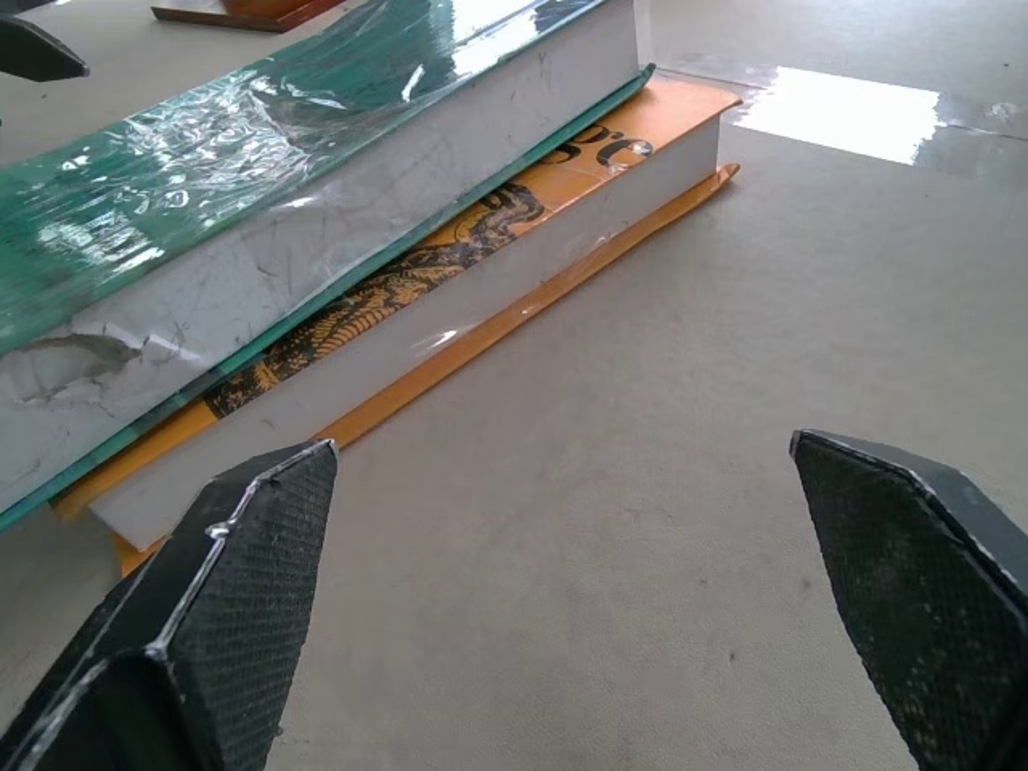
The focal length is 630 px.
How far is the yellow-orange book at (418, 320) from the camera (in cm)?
19.0
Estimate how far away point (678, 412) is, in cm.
16.7
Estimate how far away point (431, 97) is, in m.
0.18
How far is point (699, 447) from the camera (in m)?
0.16
